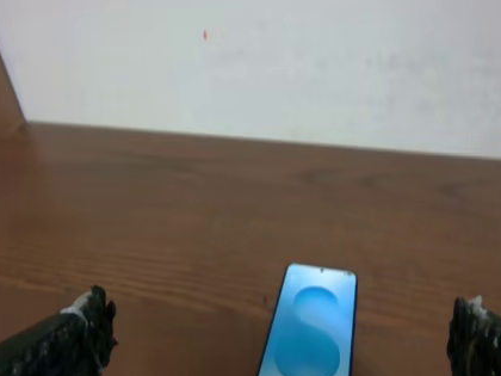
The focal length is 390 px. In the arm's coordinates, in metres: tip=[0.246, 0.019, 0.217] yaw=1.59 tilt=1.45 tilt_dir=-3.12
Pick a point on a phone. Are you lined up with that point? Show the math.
Phone: pixel (307, 362)
Going straight down, the gripper lands: below the image
Offset right in the image ≈ 0.024 m
Offset up in the image ≈ 0.129 m
Image right, in the arm's axes = (cos(yaw), sin(yaw)) = (cos(1.59), sin(1.59)) = (-0.019, 1.000)
Image up, in the arm's axes = (-sin(yaw), cos(yaw)) = (-1.000, -0.019)
Move = offset right × image right + offset up × image up = 0.024 × (-0.019, 1.000) + 0.129 × (-1.000, -0.019) = (-0.129, 0.022) m
New position = tip + move = (0.246, 0.019) + (-0.129, 0.022) = (0.117, 0.041) m
Distance to move = √((-0.129)² + 0.022²) = 0.131 m
Lined up (within 0.02 m)? 0.131 ≥ 0.02, so no
